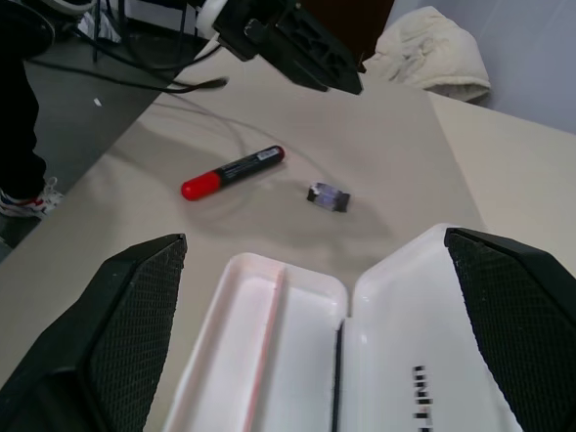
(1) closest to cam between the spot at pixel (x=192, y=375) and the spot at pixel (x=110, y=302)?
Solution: the spot at pixel (x=110, y=302)
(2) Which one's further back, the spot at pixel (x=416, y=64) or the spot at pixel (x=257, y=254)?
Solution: the spot at pixel (x=416, y=64)
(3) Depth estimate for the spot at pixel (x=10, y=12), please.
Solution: approximately 26.9 cm
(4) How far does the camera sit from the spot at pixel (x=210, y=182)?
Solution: approximately 33.1 cm
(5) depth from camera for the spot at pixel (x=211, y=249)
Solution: approximately 29.4 cm
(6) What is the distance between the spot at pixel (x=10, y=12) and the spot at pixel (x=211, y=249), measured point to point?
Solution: approximately 22.2 cm
